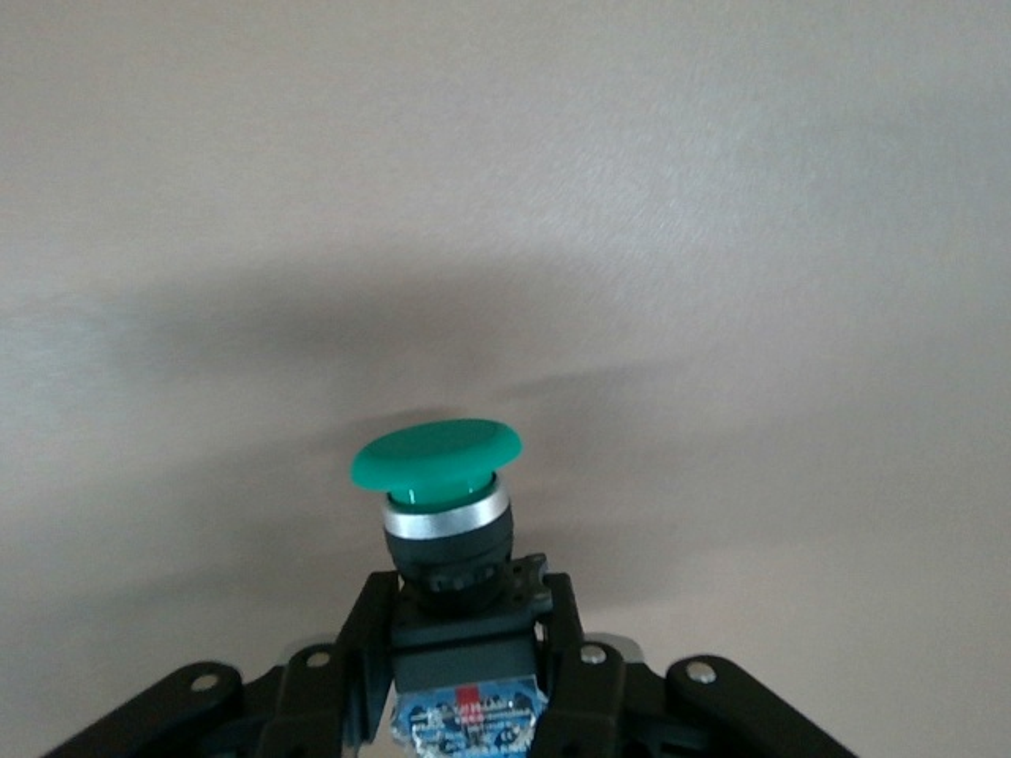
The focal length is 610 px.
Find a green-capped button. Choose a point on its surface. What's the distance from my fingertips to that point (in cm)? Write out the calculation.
Where the fingertips would meet: pixel (469, 604), depth: about 16.4 cm
Green-capped button: pixel (433, 465), depth: about 13.3 cm
Ahead = object depth - fingertip depth = 13.3 - 16.4 = -3.1 cm
Right of the fingertips: about -0.6 cm
Down from the fingertips: about -4.2 cm
Straight-line distance = sqrt(ahead^2 + right^2 + down^2) = sqrt((-3.1)^2 + (-0.6)^2 + (-4.2)^2) = 5.3 cm
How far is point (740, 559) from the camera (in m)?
0.196
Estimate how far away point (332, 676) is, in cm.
11.0
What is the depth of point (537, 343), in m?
0.181
